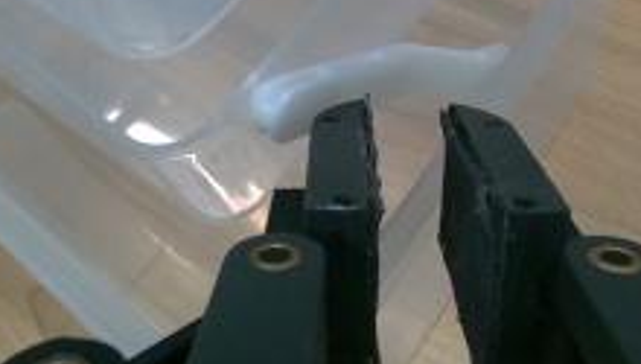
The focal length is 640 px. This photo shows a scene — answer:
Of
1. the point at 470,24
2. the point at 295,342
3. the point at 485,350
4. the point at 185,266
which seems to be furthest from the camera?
the point at 470,24

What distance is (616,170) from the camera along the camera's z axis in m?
0.212

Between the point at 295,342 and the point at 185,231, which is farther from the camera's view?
the point at 185,231

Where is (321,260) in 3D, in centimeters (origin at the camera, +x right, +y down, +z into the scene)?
(0.0, 0.9, 7.2)

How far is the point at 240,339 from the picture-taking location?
6.0 cm

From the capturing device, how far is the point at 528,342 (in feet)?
0.260

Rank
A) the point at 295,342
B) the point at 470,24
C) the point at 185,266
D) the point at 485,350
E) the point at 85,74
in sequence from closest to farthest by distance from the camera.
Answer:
the point at 295,342 → the point at 485,350 → the point at 185,266 → the point at 470,24 → the point at 85,74

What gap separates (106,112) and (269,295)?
0.715 ft

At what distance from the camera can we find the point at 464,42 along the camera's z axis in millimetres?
247

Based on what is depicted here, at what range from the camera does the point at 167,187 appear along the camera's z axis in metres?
0.232

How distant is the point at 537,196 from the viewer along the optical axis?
0.249 ft

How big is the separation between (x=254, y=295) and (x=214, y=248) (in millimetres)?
161

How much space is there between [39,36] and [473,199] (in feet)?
0.867

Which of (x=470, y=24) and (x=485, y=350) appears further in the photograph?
(x=470, y=24)

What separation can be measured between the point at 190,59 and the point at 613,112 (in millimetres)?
169

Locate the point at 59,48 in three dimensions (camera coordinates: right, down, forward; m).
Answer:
(-0.117, -0.061, 0.285)

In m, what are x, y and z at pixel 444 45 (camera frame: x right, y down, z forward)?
(0.050, -0.055, 0.248)

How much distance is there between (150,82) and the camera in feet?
0.875

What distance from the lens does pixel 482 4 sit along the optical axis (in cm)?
25.6

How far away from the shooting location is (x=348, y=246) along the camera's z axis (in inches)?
3.07

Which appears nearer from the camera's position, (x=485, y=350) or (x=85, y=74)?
(x=485, y=350)

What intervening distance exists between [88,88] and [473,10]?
166 mm

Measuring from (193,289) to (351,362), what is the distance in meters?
0.146
